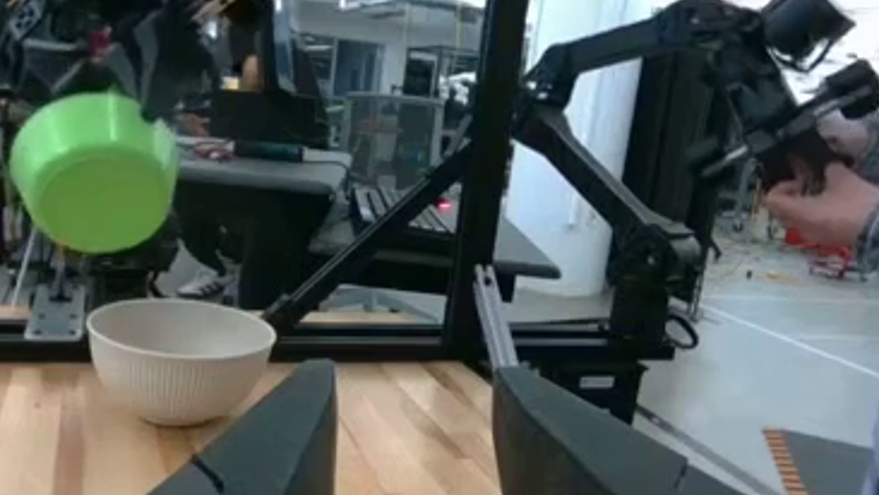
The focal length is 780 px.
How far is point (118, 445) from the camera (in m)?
0.58
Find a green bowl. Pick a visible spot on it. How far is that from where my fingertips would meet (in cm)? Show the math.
Where the fingertips would meet: pixel (417, 396), depth ≈ 11.0 cm
Green bowl: pixel (94, 157), depth ≈ 52.1 cm
Ahead = object depth − fingertip depth = 52.1 − 11.0 = 41.1 cm
Right of the fingertips ≈ -17.8 cm
Down from the fingertips ≈ -8.8 cm
Total distance = √(ahead² + right² + down²) = √(41.1² + (-17.8)² + (-8.8)²) = 45.6 cm
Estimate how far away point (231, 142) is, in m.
1.38
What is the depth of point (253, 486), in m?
0.07
